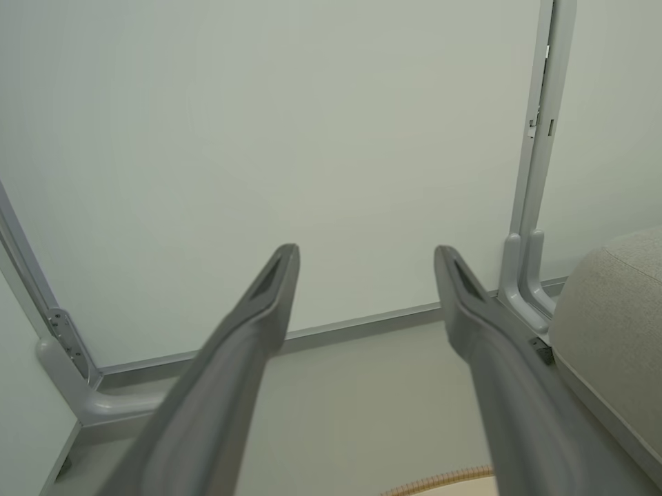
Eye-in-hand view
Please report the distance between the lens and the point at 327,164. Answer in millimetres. 625 millimetres
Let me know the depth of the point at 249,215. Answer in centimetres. 64 centimetres
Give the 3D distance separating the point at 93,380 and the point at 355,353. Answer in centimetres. 55 centimetres
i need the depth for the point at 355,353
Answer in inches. 32 inches
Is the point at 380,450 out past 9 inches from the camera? yes
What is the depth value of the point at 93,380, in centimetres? 71 centimetres
